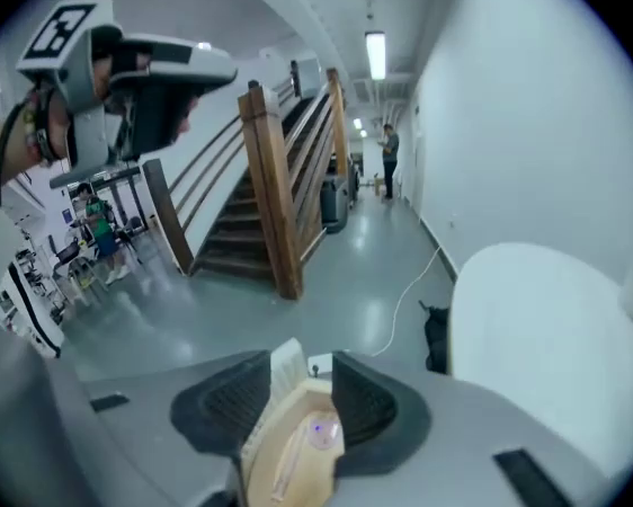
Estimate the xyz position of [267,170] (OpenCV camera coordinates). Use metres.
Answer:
(-0.248, -0.434, 0.821)

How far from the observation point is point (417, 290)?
47.13 inches

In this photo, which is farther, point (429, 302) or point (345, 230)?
point (345, 230)

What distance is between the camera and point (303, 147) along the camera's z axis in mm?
1252

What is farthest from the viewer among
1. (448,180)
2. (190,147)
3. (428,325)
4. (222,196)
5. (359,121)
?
(359,121)

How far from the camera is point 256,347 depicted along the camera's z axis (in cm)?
89.5

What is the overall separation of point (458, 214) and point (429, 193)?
1.00m

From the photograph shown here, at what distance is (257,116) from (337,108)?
6.677ft

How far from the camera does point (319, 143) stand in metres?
1.62

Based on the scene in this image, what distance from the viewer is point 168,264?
1985 mm

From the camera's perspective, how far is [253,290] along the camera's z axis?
1.38m

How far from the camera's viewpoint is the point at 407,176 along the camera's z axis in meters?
3.56

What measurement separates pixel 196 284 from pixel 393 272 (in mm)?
1938

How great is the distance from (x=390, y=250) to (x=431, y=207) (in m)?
0.86

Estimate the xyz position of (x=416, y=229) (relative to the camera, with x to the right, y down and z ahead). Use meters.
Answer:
(1.392, -0.349, 2.222)

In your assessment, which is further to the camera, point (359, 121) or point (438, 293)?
point (359, 121)

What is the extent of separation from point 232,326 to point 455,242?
1.86 m

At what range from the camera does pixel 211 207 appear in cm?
190.3

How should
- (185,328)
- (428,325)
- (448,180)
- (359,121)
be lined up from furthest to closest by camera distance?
(359,121) → (448,180) → (185,328) → (428,325)

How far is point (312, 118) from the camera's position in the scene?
148.0 centimetres

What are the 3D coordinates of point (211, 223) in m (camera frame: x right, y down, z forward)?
(-1.325, -0.396, 1.921)

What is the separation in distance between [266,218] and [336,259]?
36.13 inches

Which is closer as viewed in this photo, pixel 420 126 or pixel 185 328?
pixel 185 328
